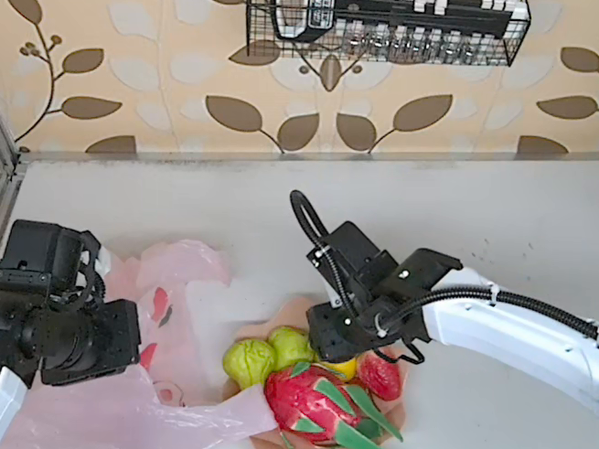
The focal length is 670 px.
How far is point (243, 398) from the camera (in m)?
0.75
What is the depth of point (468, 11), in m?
0.83
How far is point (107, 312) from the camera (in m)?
0.65
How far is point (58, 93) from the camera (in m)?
1.17
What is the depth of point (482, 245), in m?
1.10
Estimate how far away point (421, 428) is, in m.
0.92
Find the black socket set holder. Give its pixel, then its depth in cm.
(410, 17), 85.4 cm
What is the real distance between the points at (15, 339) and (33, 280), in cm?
8.0
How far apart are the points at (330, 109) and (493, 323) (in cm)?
68.6
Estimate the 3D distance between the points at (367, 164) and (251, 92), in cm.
25.3
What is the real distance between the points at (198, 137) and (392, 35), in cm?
46.4
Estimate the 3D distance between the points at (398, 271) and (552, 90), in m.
0.67
